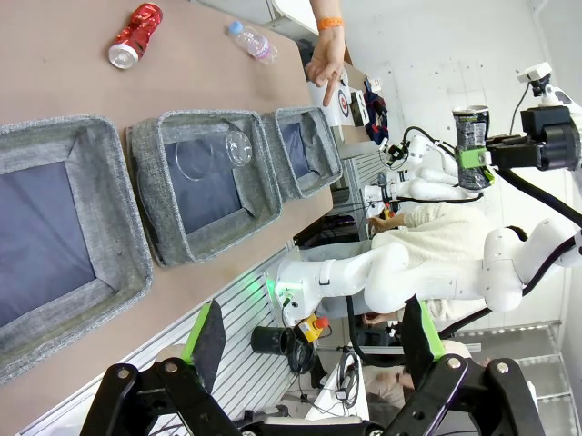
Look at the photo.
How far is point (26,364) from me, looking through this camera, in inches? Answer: Point (26,364) lies at roughly 8.6 in from the camera.
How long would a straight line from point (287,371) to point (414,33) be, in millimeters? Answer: In the real scene, point (287,371) and point (414,33) are separated by 3372 mm, point to point.
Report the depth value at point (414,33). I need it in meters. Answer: Relative to the camera, point (414,33) sits at a depth of 2.903 m.
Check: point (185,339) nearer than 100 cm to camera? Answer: Yes
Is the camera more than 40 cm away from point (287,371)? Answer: Yes
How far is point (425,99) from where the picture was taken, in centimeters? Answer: Point (425,99) has a depth from the camera of 308.4 cm.
